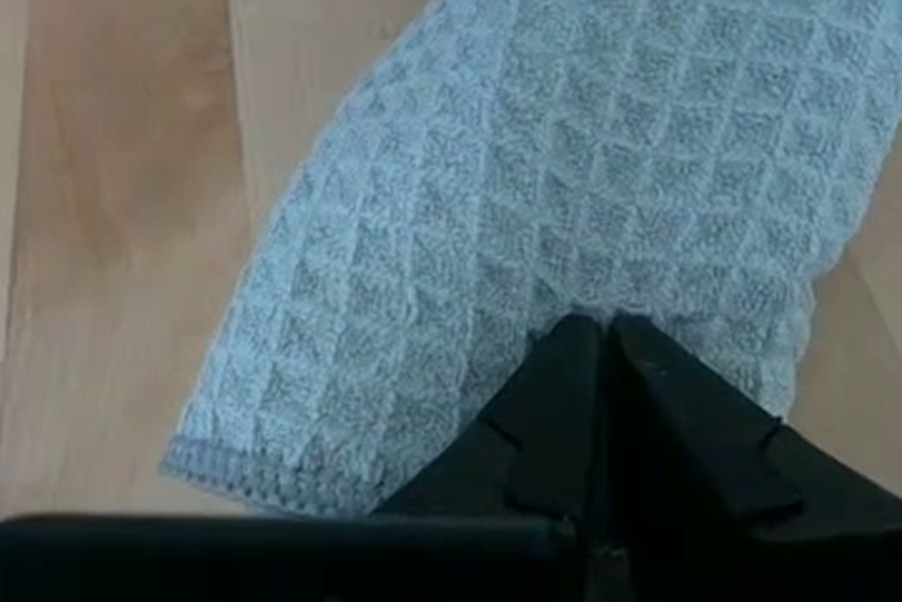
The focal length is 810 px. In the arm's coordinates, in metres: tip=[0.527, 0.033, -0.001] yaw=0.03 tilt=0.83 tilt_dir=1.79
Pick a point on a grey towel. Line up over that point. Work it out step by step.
Grey towel: pixel (600, 151)
Spot straight below the gripper: (609, 369)
Gap right in the image ~ 0.002 m
Gap up in the image ~ 0.028 m
Image right, in the arm's axes = (cos(yaw), sin(yaw)) = (cos(0.03), sin(0.03)) = (1.000, 0.030)
Image up, in the arm's axes = (-sin(yaw), cos(yaw)) = (-0.030, 1.000)
Move = gap right * image right + gap up * image up = 0.002 * (1.000, 0.030) + 0.028 * (-0.030, 1.000) = (0.001, 0.028) m
Goal = tip + move = (0.527, 0.033) + (0.001, 0.028) = (0.528, 0.061) m
Distance to move = sqrt(0.001**2 + 0.028**2) = 0.028 m
Already lined up (within 0.02 m)? 0.028 >= 0.02, so no
